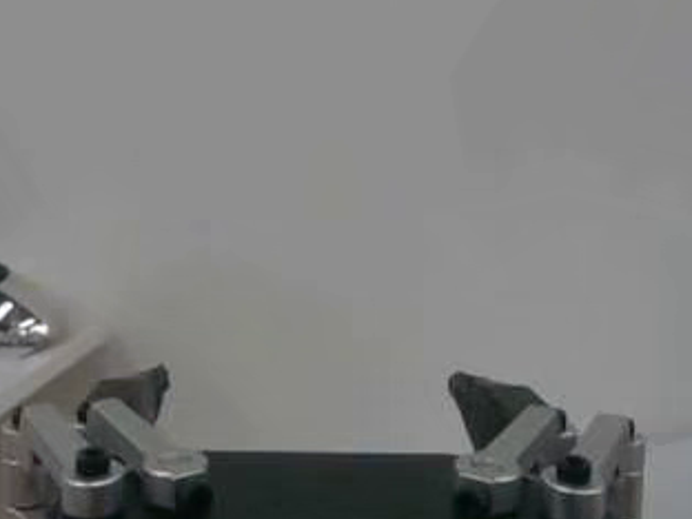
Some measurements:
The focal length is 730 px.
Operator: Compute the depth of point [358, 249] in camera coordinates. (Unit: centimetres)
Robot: 70.1 centimetres.
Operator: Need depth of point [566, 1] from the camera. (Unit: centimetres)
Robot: 65.5 centimetres.
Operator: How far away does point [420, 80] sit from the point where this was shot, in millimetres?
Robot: 674 millimetres.
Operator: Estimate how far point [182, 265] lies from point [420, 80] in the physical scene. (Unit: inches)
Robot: 11.4 inches.
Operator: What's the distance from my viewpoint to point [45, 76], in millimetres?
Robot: 698 millimetres.
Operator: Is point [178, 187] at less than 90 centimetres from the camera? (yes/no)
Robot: Yes.
